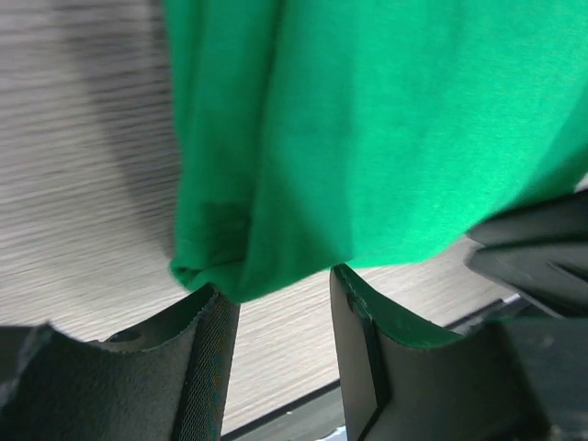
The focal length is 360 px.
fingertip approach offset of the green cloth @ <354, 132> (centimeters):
0.9
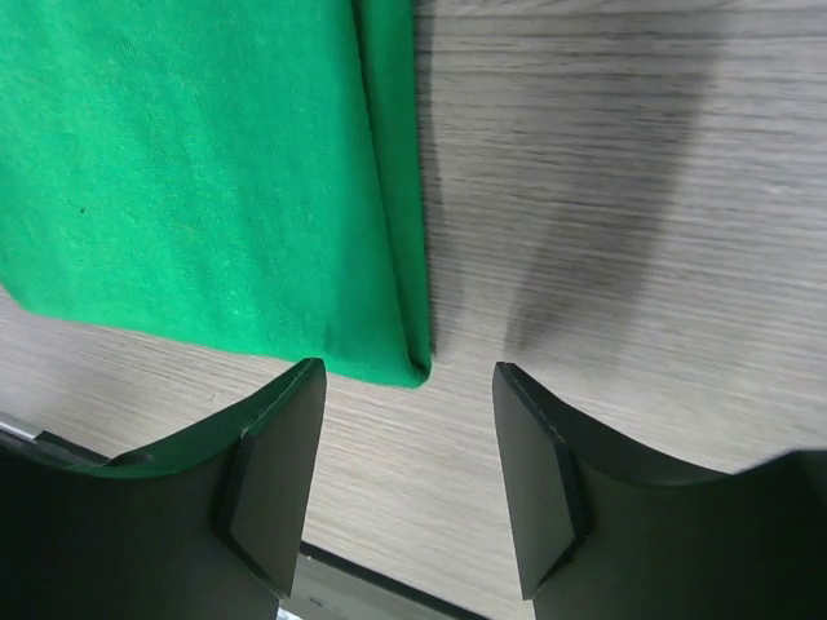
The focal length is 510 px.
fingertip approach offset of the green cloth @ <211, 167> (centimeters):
3.8
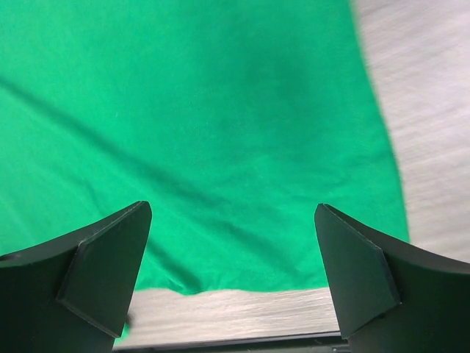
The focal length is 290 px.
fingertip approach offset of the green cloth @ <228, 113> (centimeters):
11.0
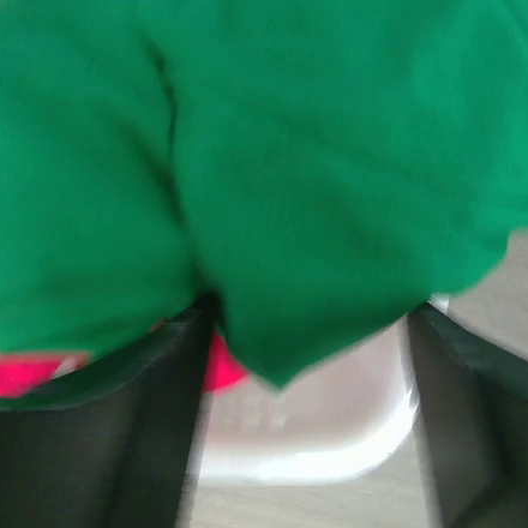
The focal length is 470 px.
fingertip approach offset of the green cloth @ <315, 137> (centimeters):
2.7
